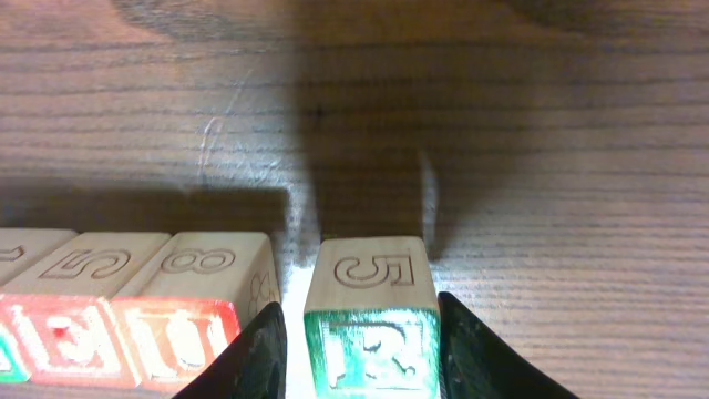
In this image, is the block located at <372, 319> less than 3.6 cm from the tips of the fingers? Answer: Yes.
